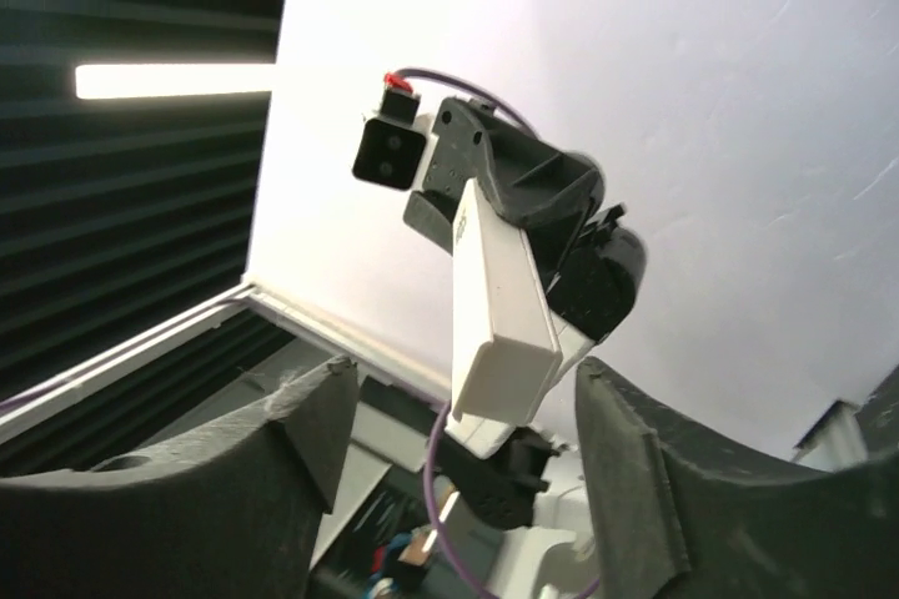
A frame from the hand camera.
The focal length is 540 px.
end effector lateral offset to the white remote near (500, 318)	1.1 cm to the right.
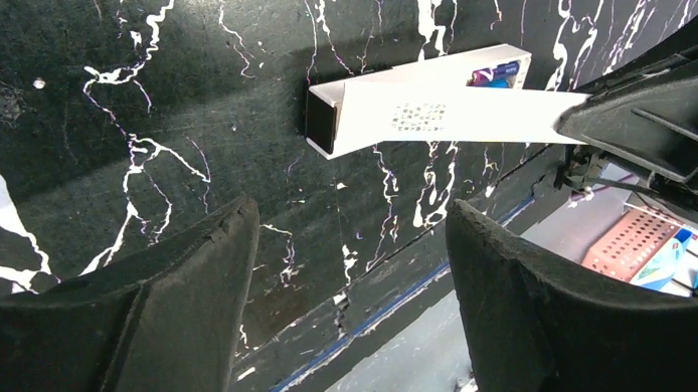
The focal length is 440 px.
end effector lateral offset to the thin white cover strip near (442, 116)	4.1 cm to the right.
